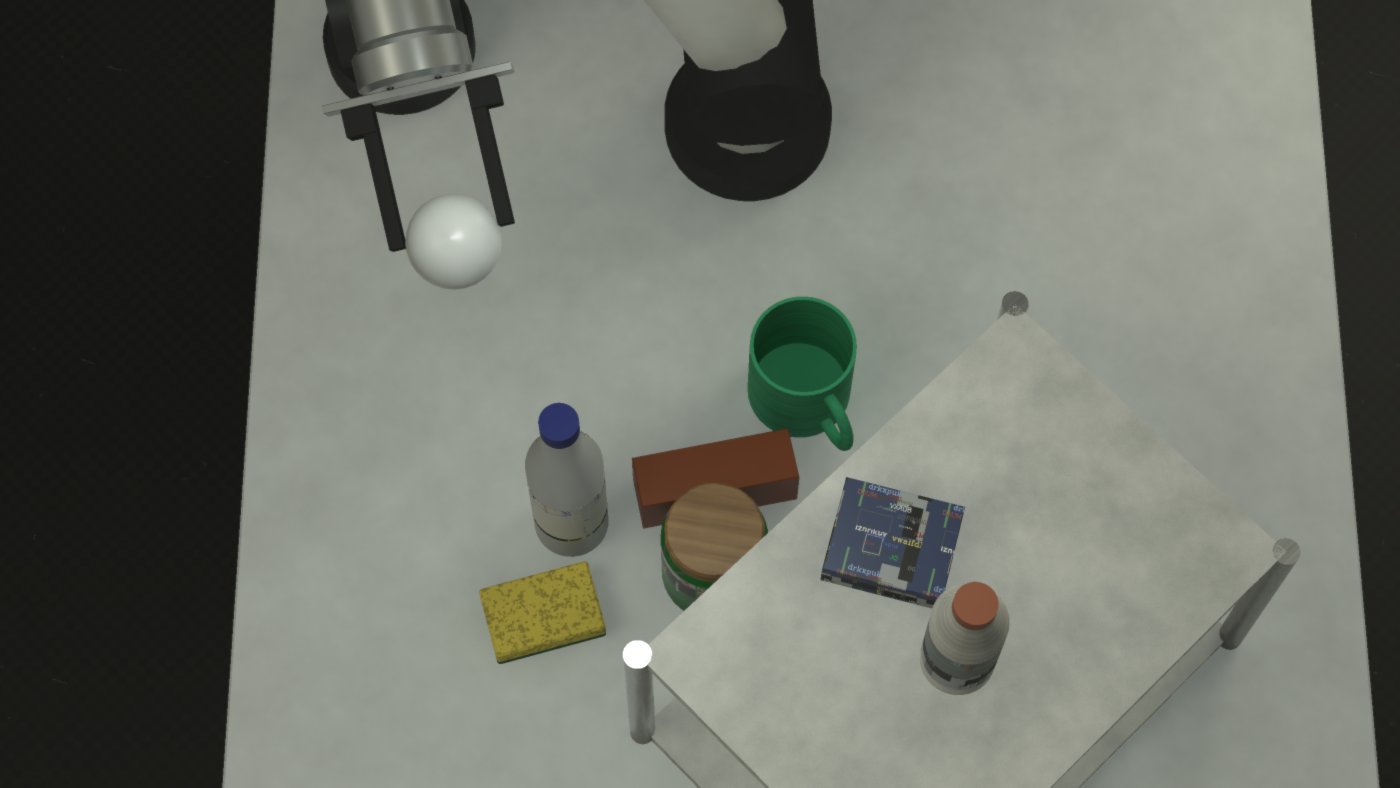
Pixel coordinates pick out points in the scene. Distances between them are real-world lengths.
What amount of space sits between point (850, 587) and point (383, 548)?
44.0 cm

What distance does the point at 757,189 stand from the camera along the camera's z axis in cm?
229.1

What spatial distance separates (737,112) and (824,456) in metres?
0.290

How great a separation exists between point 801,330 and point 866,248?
11.0 cm

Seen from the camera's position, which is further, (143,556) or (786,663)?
(143,556)

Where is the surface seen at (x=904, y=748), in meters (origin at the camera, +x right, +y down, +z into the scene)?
(0.143, 0.249, 1.917)

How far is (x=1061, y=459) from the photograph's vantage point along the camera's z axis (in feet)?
6.545

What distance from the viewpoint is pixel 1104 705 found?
1.929m

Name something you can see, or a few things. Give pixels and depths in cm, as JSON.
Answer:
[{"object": "mug", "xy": [803, 369], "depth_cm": 225.8}]

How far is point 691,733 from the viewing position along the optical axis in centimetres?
213.9

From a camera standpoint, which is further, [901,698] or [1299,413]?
[1299,413]

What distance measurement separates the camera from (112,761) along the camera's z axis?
2.870m

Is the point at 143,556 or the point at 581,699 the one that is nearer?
the point at 581,699

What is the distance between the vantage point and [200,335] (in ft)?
9.986

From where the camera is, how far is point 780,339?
2.250 metres

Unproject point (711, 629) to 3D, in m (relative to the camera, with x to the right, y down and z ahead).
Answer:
(0.008, 0.168, 1.948)

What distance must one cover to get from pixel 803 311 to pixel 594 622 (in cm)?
30.1

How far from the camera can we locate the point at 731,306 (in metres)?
2.282
